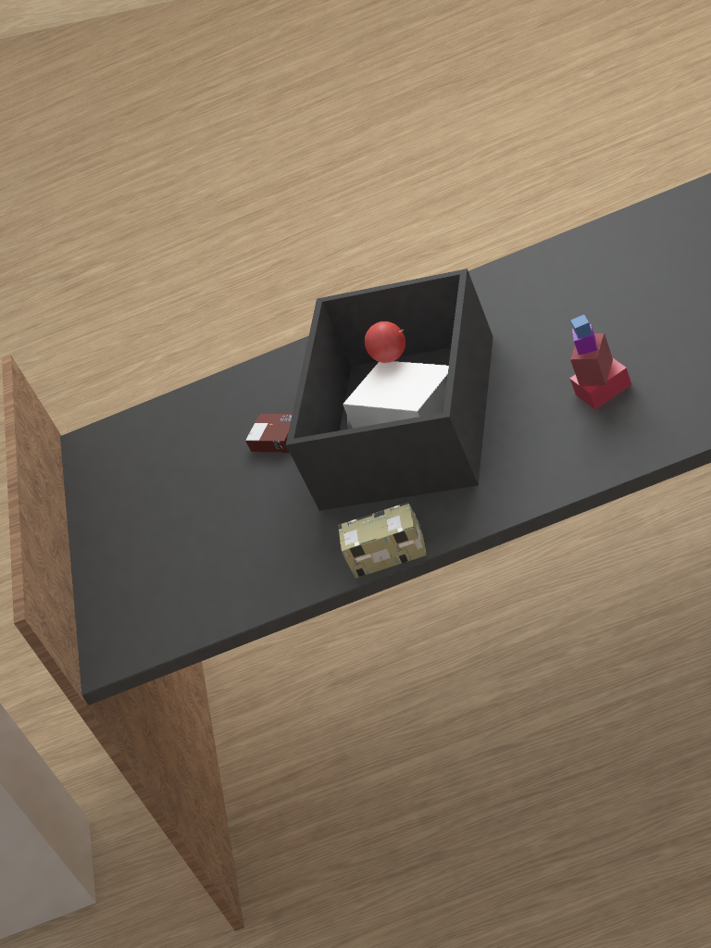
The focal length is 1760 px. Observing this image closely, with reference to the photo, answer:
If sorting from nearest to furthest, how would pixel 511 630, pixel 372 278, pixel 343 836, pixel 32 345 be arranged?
pixel 343 836
pixel 511 630
pixel 372 278
pixel 32 345

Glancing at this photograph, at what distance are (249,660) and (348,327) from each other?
39.81 inches

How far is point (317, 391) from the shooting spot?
323.4 cm

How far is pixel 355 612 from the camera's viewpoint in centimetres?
405.1

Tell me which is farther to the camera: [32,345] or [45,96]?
[45,96]

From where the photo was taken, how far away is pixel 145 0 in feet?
21.95

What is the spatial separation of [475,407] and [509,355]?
0.20m

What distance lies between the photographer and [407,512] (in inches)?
117.87

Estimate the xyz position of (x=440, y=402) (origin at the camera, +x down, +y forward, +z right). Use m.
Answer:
(-0.128, 3.133, 0.151)

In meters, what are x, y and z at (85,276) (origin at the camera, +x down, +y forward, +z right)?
(-0.616, 5.485, -0.840)

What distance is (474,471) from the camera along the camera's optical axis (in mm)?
3078

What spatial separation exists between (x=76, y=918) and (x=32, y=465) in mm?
1019

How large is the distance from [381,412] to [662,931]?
107.7 centimetres

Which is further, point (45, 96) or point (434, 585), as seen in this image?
point (45, 96)

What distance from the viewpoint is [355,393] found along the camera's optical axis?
318.9 cm

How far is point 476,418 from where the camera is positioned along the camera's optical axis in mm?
3147

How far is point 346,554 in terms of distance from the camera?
2.99m
